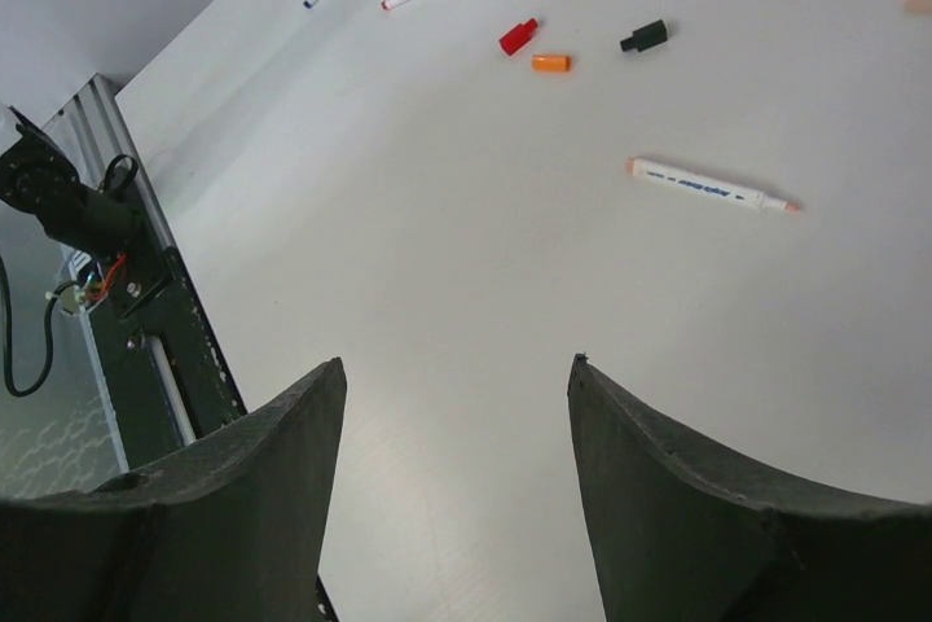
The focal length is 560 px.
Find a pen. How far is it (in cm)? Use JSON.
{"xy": [646, 169], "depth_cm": 38.5}
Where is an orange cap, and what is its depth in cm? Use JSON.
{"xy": [548, 61], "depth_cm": 44.8}
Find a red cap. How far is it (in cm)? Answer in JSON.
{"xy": [521, 33], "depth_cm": 46.9}
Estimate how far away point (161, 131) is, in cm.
64.7
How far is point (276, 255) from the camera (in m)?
0.506
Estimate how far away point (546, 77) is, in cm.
45.3
